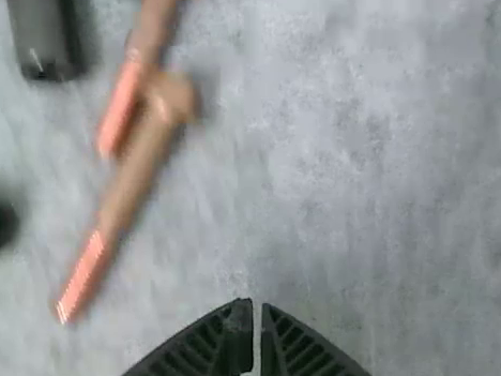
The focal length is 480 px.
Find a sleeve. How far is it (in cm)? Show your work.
Pixel: (44, 26)
Edge pixels: (13, 32), (76, 23)
Size in pixels = sqrt((76 - 13)**2 + (32 - 23)**2) = 64 px
Actual size ~ 1.8 cm
Depth = focal length * actual size / size in pixels = 480 * 1.8 / 64 = 13.5 cm
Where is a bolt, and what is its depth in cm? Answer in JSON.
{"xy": [130, 186], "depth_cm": 14.4}
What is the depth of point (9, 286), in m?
0.147
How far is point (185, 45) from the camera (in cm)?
15.1
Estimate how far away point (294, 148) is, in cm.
14.6
